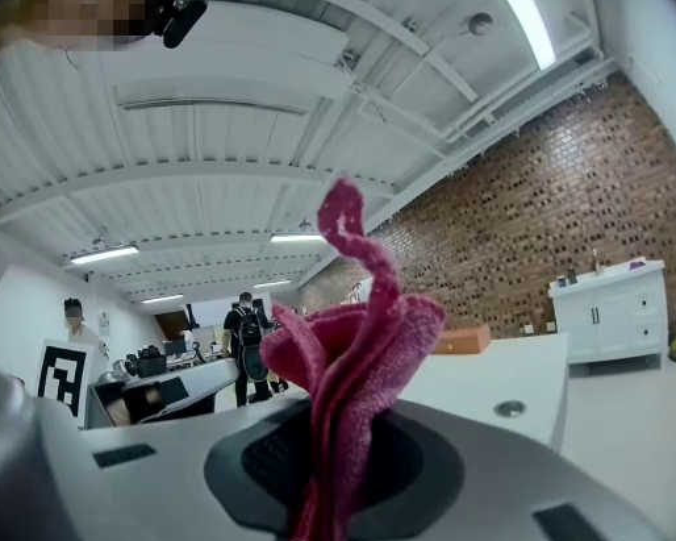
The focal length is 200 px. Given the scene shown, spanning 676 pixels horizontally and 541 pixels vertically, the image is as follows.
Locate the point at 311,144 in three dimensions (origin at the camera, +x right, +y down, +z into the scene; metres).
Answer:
(-0.294, -1.416, 2.043)

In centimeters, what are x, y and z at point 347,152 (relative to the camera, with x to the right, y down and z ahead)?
(12.3, -146.9, 230.1)

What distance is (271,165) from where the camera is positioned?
217.8cm

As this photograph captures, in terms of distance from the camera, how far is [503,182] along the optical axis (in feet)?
5.732

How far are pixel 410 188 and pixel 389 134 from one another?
94.6 cm

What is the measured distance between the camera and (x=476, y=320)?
82.65 inches

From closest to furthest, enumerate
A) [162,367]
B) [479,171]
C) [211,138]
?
[211,138]
[479,171]
[162,367]

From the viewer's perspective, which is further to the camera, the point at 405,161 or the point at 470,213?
the point at 405,161

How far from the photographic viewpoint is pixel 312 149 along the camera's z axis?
7.026 ft

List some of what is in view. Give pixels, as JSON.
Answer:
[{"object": "red cloth", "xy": [353, 352]}]

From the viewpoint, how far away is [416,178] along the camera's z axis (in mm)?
2780

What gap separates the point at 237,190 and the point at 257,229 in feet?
3.862

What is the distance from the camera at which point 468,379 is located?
1.459 feet

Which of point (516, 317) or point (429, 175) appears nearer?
point (516, 317)

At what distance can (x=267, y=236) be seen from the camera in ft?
12.330

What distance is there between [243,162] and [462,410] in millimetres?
2641

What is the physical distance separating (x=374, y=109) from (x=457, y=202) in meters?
1.455

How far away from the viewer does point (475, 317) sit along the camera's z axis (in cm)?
211.2
